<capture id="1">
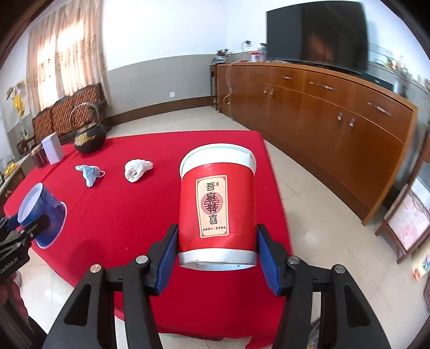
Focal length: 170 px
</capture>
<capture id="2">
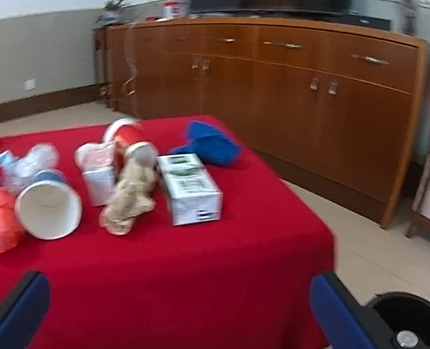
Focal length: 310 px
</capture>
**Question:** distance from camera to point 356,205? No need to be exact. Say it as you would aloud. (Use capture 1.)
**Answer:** Seventy-four centimetres

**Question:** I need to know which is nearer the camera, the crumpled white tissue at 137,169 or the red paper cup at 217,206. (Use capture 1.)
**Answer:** The red paper cup

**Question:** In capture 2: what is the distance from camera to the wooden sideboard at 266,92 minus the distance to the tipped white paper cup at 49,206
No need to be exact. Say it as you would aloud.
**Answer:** One hundred eleven centimetres

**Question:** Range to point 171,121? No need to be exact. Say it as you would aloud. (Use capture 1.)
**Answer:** Two hundred ten centimetres

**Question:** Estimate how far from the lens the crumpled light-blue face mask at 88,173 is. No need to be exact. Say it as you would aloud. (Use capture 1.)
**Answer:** Thirty centimetres

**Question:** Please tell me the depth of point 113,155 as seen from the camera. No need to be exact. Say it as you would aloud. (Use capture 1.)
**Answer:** Forty-four centimetres

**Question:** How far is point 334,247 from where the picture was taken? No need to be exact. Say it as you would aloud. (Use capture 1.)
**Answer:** Sixty-two centimetres

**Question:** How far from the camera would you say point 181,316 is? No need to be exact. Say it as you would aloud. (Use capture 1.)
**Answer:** Fourteen centimetres

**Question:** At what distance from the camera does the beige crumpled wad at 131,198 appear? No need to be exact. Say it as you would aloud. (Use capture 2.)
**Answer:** Thirty-three centimetres

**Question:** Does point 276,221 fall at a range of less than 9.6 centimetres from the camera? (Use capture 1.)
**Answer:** Nope

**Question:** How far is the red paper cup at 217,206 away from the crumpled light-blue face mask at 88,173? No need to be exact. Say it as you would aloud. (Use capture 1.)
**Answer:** Thirty-seven centimetres

